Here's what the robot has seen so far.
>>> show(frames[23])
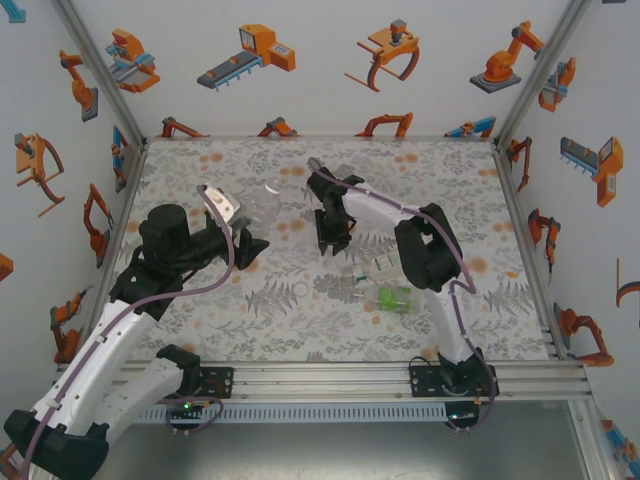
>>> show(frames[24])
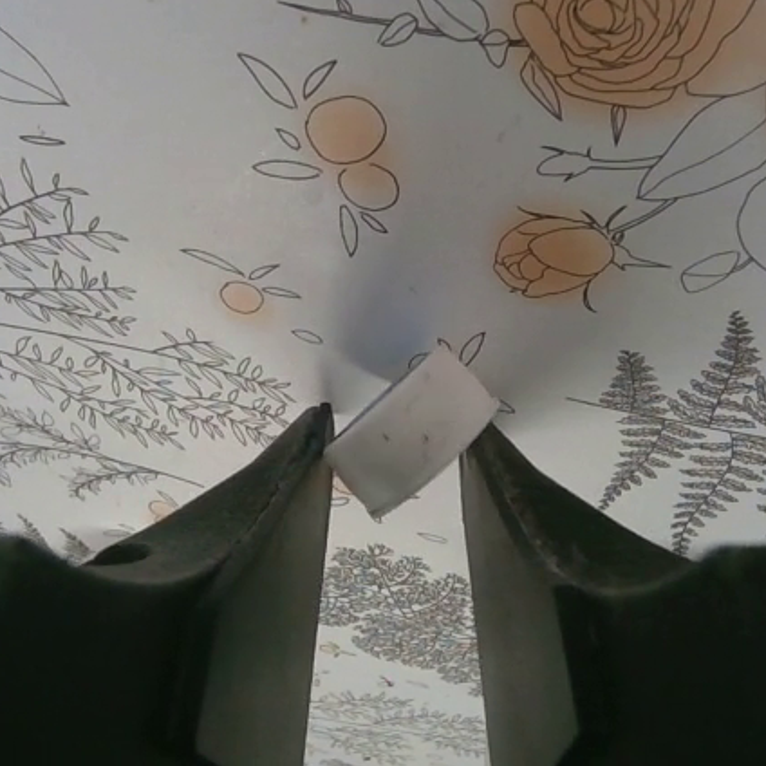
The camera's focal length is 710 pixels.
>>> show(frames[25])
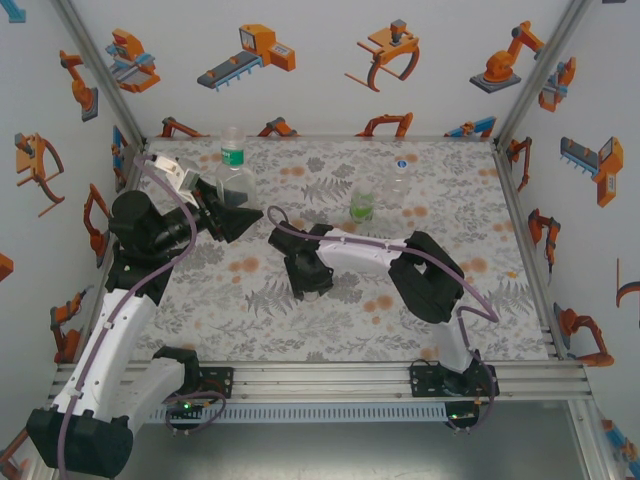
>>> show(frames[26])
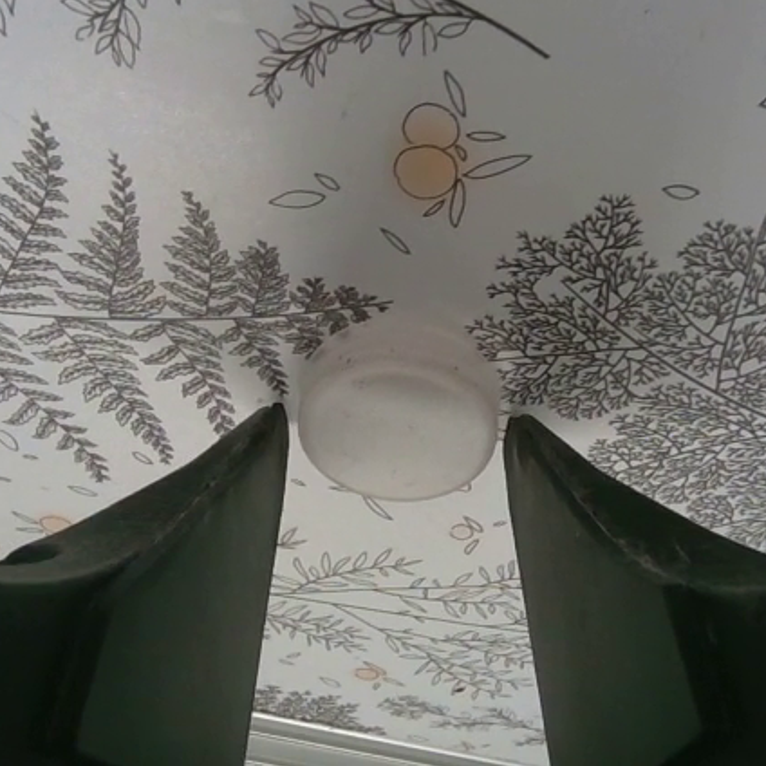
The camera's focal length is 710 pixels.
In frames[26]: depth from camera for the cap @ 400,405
~13.5 centimeters
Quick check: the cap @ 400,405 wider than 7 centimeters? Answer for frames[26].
no
